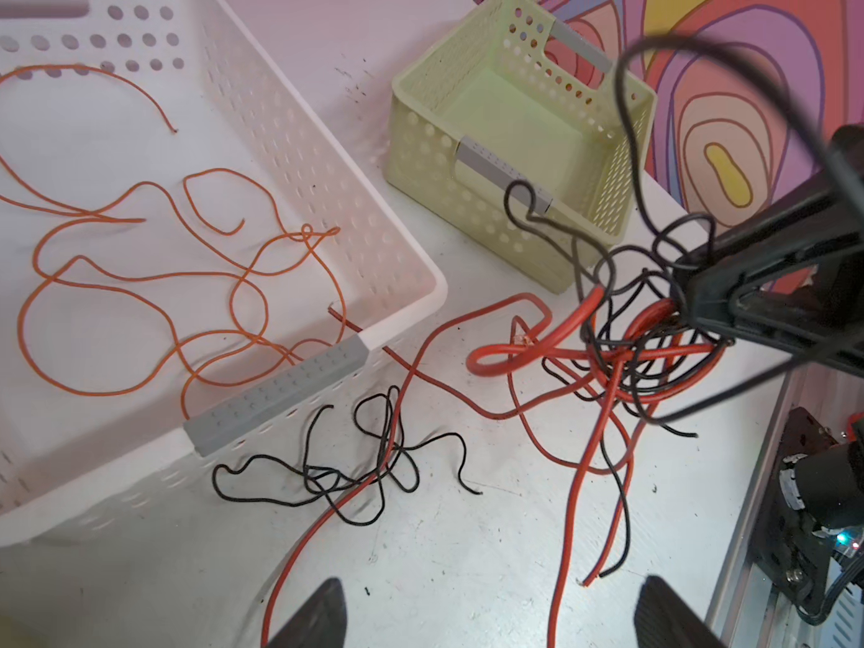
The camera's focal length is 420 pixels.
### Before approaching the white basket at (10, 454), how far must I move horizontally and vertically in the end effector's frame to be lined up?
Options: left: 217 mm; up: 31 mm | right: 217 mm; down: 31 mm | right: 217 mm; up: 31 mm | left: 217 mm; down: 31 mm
left: 217 mm; down: 31 mm

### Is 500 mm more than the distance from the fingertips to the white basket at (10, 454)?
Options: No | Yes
Yes

